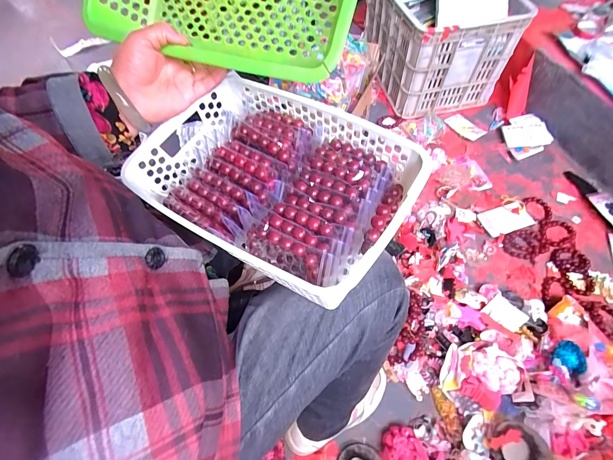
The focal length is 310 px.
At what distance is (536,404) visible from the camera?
60.5cm

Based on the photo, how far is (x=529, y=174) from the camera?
0.975 m

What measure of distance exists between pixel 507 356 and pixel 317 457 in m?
0.449

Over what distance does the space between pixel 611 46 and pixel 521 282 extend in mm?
772

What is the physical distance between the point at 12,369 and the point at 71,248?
0.077 m

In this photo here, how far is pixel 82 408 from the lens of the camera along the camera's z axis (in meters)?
0.162

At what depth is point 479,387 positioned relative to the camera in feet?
2.148

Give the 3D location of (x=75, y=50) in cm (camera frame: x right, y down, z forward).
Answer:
(-112.1, -87.0, 152.4)

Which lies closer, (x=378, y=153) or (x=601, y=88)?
(x=378, y=153)

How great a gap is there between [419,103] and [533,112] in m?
0.364

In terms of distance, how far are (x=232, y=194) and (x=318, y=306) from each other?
15.7cm

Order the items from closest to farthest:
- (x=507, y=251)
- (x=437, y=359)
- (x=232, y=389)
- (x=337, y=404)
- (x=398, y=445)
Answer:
(x=232, y=389), (x=337, y=404), (x=398, y=445), (x=437, y=359), (x=507, y=251)

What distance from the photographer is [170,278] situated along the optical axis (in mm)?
250

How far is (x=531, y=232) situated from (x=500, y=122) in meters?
0.438

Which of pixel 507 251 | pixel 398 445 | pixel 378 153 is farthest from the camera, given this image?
pixel 507 251

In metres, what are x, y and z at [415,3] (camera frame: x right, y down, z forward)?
(0.326, -0.679, 0.940)

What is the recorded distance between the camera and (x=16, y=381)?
13.2 cm

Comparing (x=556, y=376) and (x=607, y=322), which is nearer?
(x=556, y=376)

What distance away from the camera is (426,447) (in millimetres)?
619

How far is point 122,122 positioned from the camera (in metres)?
0.340

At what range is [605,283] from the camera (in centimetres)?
78.7

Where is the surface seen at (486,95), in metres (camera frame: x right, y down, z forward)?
(0.628, -0.469, 1.092)

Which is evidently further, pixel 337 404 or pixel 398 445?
pixel 398 445
